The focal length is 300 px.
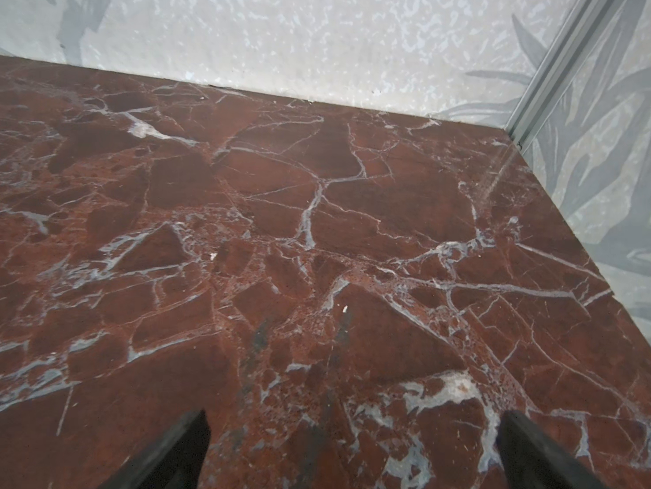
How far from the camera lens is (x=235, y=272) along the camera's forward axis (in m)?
0.219

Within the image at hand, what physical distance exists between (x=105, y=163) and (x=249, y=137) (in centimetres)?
12.5

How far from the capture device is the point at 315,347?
0.622 feet

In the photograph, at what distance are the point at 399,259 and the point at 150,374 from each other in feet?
0.595

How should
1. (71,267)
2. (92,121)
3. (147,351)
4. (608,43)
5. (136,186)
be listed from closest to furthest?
(147,351), (71,267), (136,186), (92,121), (608,43)

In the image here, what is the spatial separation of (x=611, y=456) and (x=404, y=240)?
18.7 cm

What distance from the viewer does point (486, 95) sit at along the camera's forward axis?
0.421 meters

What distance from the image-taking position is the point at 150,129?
30.9cm

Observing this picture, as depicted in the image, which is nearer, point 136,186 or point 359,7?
point 136,186

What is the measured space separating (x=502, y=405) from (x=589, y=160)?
328mm

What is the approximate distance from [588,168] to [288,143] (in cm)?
36.2

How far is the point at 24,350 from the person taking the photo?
0.174 m

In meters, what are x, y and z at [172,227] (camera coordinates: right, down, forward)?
(-0.115, -0.012, 0.238)

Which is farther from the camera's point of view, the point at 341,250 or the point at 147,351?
the point at 341,250

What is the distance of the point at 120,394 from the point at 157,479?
0.381 feet

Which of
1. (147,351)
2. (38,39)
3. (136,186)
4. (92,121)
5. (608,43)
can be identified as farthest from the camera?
(38,39)

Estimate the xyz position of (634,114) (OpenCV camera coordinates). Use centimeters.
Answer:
(33.0, -13.0, 29.4)

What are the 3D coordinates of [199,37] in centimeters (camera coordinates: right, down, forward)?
(-15.1, -23.4, 38.1)

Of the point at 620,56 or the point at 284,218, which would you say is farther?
the point at 620,56

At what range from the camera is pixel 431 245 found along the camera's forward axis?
0.256 m

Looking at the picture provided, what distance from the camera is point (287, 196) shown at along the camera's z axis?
274 millimetres

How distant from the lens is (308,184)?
0.938 ft

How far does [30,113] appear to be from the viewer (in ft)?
0.994
